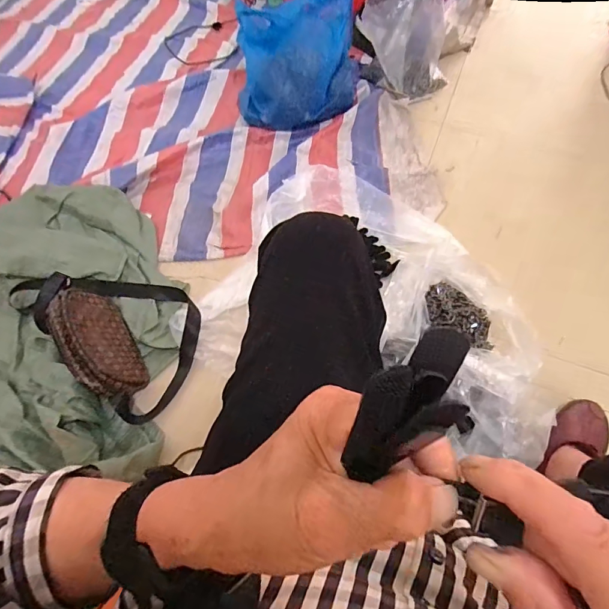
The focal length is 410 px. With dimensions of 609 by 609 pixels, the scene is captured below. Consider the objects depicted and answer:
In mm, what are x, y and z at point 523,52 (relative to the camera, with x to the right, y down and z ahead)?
(732, -842, 1340)

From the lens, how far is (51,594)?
0.222m

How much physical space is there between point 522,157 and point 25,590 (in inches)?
52.23

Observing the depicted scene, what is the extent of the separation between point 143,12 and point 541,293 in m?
1.643

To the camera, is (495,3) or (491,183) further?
(495,3)

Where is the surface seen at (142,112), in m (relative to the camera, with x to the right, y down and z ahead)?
(-0.465, -0.553, 1.179)

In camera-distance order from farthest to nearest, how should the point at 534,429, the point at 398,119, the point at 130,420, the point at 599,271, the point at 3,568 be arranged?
the point at 398,119 → the point at 599,271 → the point at 130,420 → the point at 534,429 → the point at 3,568

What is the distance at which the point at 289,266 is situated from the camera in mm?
444

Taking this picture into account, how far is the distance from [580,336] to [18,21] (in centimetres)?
207.3

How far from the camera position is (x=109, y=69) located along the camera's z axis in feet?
4.399

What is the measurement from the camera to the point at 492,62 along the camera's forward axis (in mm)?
1314

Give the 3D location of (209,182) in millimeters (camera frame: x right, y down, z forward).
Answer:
(-254, -328, 1107)

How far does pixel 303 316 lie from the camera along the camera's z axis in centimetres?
44.8

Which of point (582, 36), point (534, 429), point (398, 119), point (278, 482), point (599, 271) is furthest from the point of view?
point (582, 36)

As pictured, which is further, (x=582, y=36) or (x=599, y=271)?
(x=582, y=36)

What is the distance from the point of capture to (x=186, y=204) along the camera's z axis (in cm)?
107.1

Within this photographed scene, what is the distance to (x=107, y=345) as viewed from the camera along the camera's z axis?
0.795 meters

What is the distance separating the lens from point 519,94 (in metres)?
1.244

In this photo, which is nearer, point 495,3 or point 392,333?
point 392,333

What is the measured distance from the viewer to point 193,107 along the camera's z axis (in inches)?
48.22

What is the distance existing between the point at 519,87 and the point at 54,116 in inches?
56.17

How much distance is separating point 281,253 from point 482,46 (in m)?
1.370

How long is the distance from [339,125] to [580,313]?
787 millimetres
